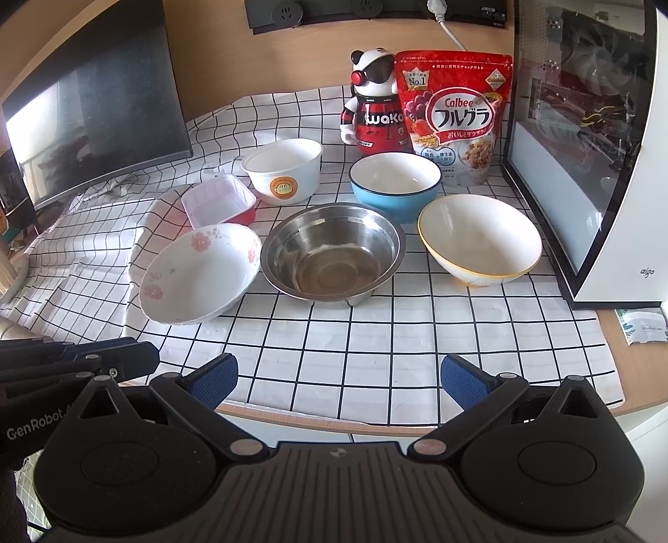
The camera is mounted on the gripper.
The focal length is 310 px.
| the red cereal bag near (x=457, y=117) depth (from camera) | 0.455 meters |
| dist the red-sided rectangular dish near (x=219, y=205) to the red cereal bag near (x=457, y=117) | 0.470 meters |
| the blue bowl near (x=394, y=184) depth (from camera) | 0.481 meters |
